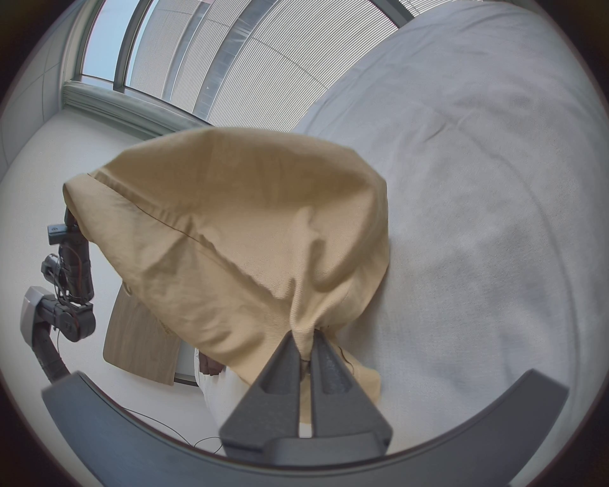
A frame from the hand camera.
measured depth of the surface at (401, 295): 4.3 inches
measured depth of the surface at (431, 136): 4.8 inches
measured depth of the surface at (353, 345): 4.9 inches
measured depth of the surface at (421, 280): 4.0 inches
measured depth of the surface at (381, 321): 4.5 inches
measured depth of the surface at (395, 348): 3.8 inches
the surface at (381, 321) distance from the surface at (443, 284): 2.1 inches
